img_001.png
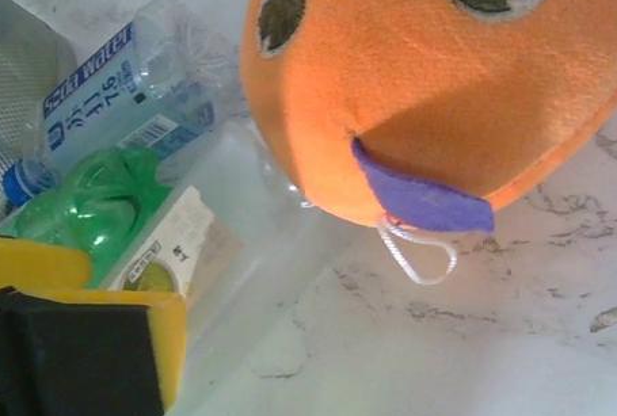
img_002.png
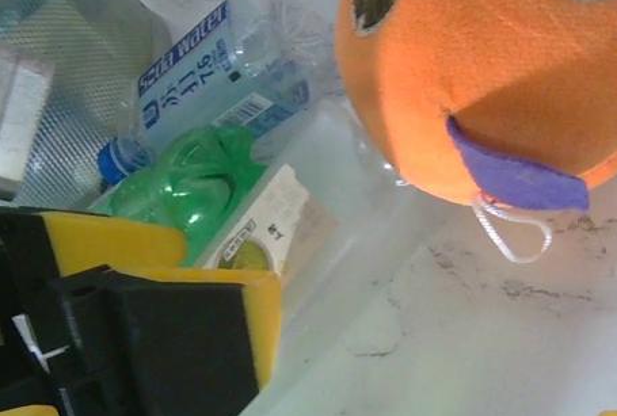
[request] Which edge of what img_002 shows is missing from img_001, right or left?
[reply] Left.
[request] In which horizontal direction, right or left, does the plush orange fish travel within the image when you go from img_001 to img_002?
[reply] Right.
